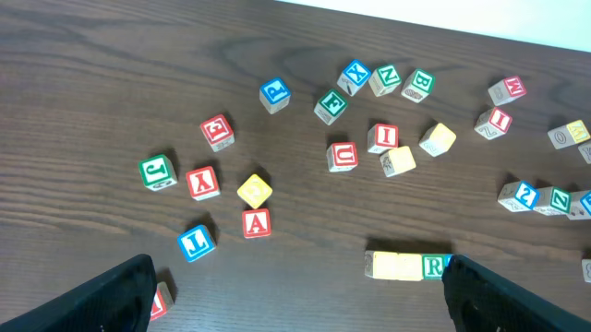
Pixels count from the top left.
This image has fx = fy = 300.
- Tell me if the yellow cube at [255, 190] would slide into a 2 centimeters opening without touching the sides.
- No.
- What depth does the camera see the blue-lettered cube at [273, 96] at?
- About 37.5 centimeters.
- The blue-lettered cube at [273, 96] is how far from the yellow cube at [255, 190]?
- About 12.0 centimeters.
- Let me know the depth of the yellow cube at [255, 190].
- About 34.5 centimeters.
